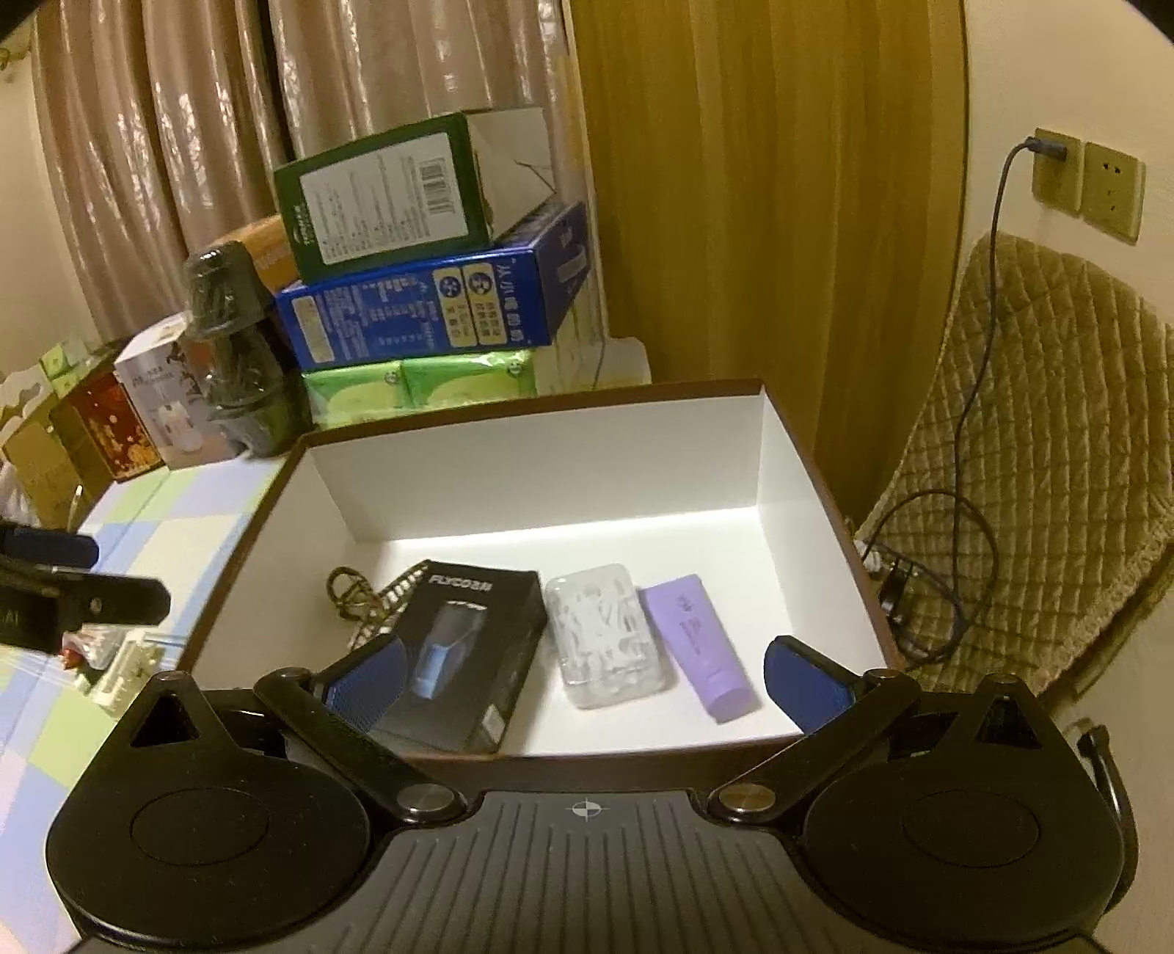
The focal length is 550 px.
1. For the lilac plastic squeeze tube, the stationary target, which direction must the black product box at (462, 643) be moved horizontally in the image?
right
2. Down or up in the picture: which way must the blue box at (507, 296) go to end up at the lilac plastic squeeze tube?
down
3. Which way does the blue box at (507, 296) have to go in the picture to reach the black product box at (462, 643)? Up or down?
down
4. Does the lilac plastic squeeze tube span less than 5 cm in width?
yes
